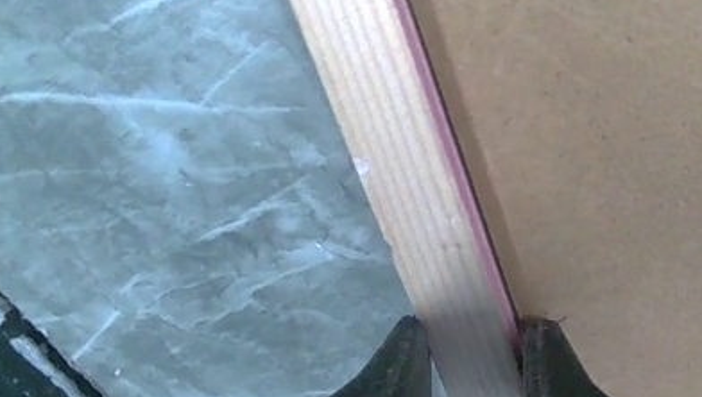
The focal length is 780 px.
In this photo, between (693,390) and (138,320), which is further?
(138,320)

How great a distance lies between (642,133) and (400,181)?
44 mm

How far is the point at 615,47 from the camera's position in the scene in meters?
0.127

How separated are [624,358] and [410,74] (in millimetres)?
72

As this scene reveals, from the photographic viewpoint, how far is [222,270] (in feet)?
0.545

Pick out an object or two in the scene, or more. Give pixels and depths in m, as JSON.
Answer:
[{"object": "rail", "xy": [369, 99], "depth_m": 0.131}]

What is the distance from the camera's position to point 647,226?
138 mm

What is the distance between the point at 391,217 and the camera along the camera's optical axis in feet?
0.453

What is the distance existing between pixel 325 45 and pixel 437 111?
0.021m

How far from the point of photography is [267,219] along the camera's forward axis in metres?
0.160

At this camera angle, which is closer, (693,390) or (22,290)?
(693,390)

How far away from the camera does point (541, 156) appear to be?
0.137m

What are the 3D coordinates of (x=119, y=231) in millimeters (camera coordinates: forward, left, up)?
(167, 45, -7)

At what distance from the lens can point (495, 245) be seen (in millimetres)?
146

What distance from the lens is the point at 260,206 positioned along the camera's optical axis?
15.9cm

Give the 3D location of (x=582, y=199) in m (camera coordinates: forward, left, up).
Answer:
(0.139, -0.043, 0.000)

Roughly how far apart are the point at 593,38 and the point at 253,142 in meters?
0.066
